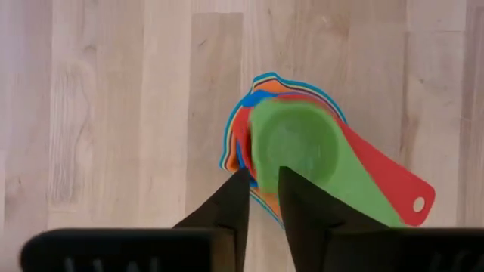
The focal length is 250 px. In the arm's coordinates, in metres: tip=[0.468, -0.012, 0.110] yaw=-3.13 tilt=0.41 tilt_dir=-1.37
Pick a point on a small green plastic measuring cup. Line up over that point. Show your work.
Small green plastic measuring cup: pixel (299, 142)
Where the gripper would land: (266, 174)
Error right in the image ≈ 0.019 m
Error up in the image ≈ 0.018 m
Image right, in the arm's axes = (cos(yaw), sin(yaw)) = (cos(-3.13), sin(-3.13)) = (-1.000, -0.012)
Image up, in the arm's axes = (-sin(yaw), cos(yaw)) = (0.012, -1.000)
Move = error right · image right + error up · image up = 0.019 · (-1.000, -0.012) + 0.018 · (0.012, -1.000) = (-0.019, -0.018) m
New position = tip + move = (0.468, -0.012) + (-0.019, -0.018) = (0.449, -0.030) m
Distance to move = √((-0.019)² + (-0.018)²) = 0.026 m
Lined up before the move (within 0.02 m)? 0.026 ≥ 0.02, so no
